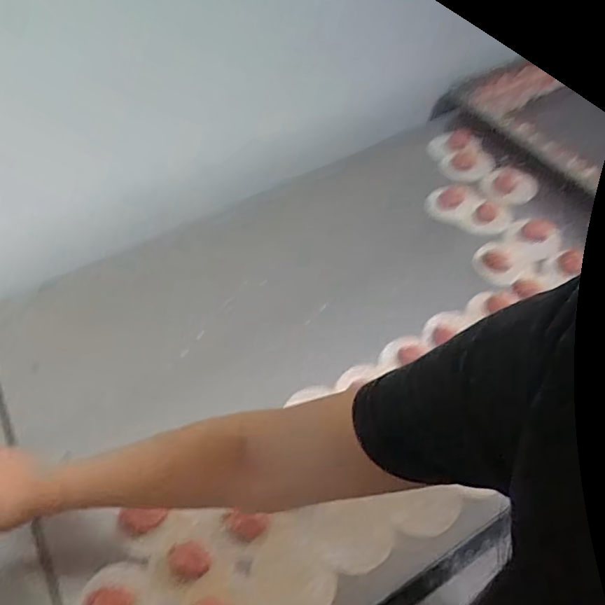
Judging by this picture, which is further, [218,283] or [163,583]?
[218,283]

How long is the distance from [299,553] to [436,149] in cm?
70.9

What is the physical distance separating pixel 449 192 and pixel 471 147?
119mm

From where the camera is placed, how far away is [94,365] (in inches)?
29.03

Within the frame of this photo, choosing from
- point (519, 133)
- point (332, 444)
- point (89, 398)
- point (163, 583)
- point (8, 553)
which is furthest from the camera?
point (519, 133)

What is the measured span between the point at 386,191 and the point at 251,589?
68.0cm

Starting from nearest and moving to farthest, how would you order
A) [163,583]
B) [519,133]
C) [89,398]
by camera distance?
[163,583], [89,398], [519,133]

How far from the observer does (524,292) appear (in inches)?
28.74

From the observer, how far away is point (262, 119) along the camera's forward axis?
2.526ft

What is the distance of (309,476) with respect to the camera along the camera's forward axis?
14.52 inches

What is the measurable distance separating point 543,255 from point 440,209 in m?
0.17

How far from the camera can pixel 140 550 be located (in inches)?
22.05

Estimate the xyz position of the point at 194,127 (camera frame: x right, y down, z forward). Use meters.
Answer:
(-0.150, -0.242, 0.738)

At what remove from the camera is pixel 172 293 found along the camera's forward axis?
77.0 centimetres

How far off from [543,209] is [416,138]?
0.25m

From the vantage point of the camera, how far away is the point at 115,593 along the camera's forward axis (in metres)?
0.53

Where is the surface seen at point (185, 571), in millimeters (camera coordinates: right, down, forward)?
(-118, 271, 539)

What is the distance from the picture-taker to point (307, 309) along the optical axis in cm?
77.8

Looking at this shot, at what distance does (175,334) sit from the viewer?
753 millimetres

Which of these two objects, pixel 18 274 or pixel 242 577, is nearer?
pixel 242 577

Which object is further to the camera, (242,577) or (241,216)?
(241,216)

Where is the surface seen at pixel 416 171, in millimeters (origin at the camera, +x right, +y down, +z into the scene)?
(206, -236, 962)

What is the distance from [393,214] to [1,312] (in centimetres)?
66.0
